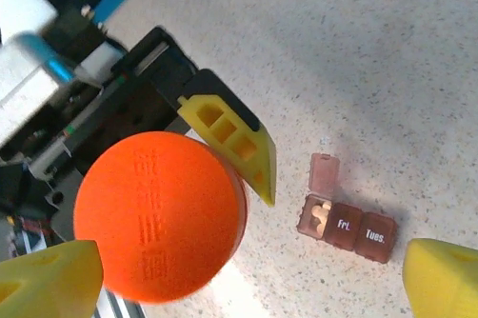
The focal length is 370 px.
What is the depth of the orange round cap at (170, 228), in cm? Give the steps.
Physical span ≈ 4.9 cm
Edges: (96, 161), (217, 271)
Apparent span = sqrt((217 - 96)^2 + (271 - 161)^2) = 164 px
Distance = focal length * physical span / apparent span = 370 * 4.9 / 164 = 11.1 cm
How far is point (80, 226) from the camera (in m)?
0.11
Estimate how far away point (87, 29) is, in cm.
13.1
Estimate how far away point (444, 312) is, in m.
0.08
